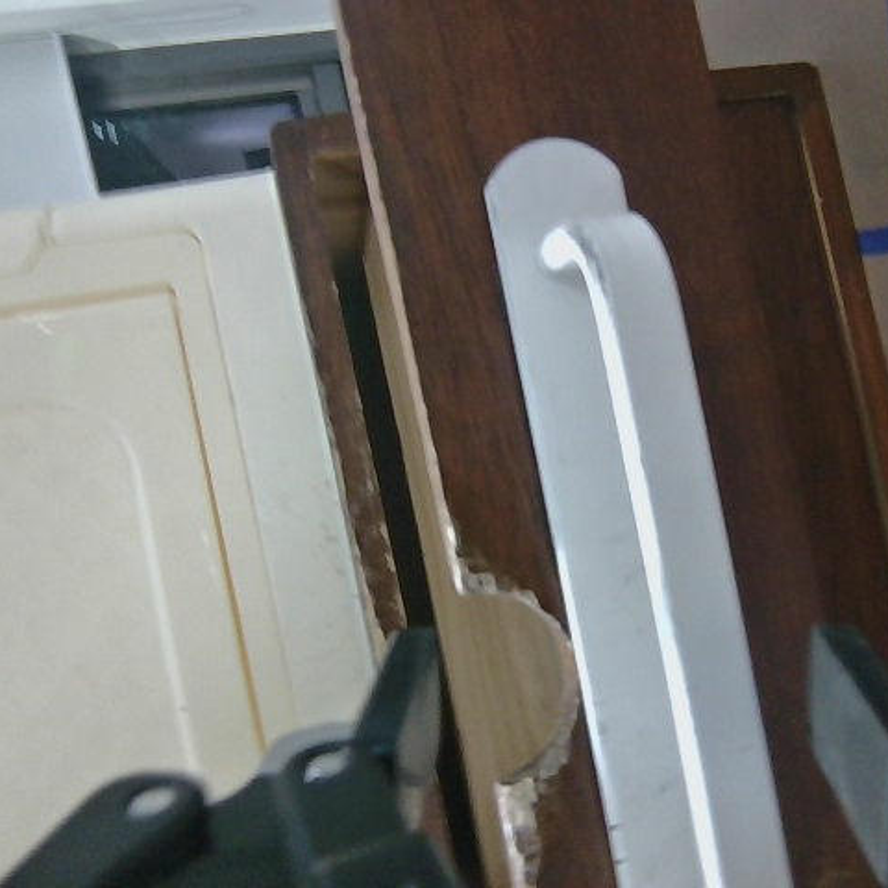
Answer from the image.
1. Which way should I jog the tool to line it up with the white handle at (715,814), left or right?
right
